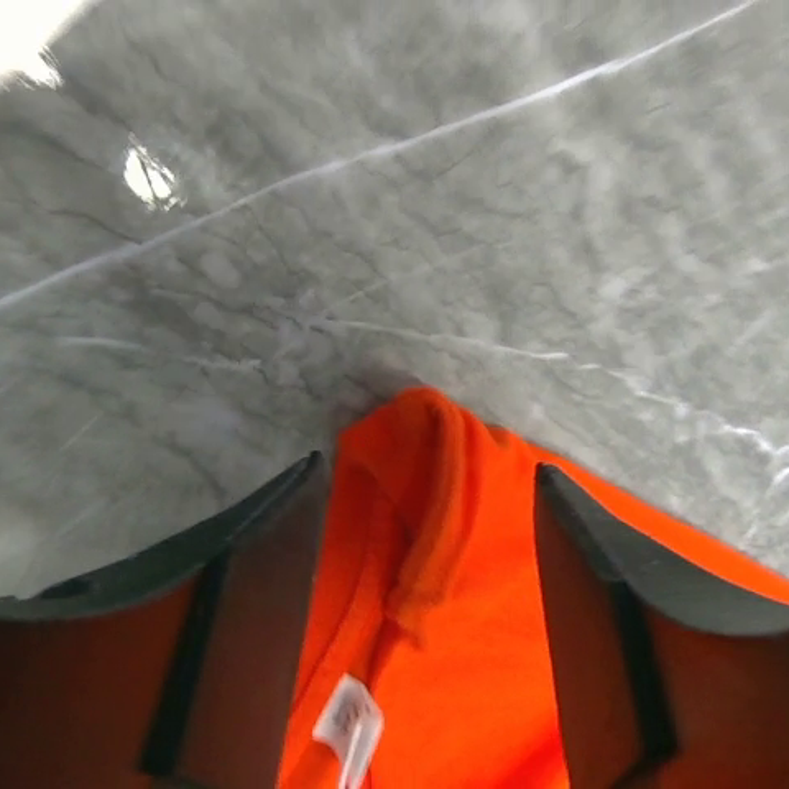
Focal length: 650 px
The distance separating the cloth at pixel [426, 604] from the fingertips is 71 mm.
The depth at the white label at pixel [349, 727] is 215 mm.
In the photo, the white label at pixel [349, 727] is found to the left of the gripper.
